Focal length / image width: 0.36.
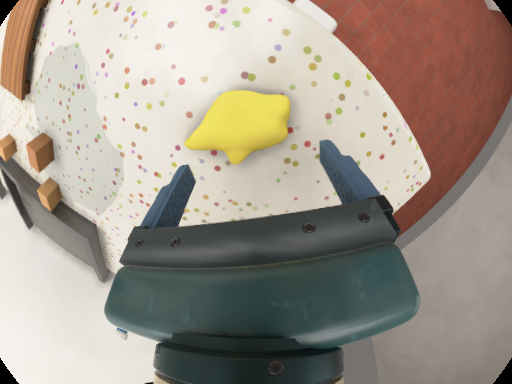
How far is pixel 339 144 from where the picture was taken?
0.203 m

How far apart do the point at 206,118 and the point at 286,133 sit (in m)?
0.083

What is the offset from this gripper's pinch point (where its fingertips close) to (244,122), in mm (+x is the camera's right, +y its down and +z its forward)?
(-9, -41, 17)

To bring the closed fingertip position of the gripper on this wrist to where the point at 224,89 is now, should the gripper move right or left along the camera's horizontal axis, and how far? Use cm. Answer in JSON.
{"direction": "left", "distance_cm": 3.0}

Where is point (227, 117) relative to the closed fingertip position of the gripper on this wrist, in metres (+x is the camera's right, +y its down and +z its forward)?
(-0.026, -0.047, 0.017)

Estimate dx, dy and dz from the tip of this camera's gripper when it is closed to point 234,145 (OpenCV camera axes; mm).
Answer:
(-20, -21, 30)

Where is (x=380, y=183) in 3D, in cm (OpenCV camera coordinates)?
(19.2, -1.3, 23.9)

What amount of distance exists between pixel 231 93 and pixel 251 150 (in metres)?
0.063

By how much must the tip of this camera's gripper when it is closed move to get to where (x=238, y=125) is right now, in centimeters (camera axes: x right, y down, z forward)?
(-1.5, -3.9, 1.9)

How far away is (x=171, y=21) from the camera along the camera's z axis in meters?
0.113

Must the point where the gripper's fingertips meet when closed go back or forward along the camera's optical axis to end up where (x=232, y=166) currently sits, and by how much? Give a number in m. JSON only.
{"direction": "forward", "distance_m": 0.074}

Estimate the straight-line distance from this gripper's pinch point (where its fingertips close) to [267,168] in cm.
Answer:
7.8

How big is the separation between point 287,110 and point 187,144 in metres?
0.115

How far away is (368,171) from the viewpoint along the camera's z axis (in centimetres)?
22.6

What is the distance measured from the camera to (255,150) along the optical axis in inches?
7.55

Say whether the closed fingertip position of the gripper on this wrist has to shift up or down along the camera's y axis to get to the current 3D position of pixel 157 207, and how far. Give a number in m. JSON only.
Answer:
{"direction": "down", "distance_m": 0.036}

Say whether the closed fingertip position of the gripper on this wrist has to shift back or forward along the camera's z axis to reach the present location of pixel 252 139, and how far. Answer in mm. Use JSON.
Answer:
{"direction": "forward", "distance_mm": 23}

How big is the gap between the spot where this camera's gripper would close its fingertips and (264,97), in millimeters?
67

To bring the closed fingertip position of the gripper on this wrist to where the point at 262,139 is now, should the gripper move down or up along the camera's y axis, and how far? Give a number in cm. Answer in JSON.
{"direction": "up", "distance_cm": 2.6}

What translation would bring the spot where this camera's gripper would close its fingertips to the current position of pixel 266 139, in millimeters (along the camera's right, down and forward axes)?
(12, -26, 24)
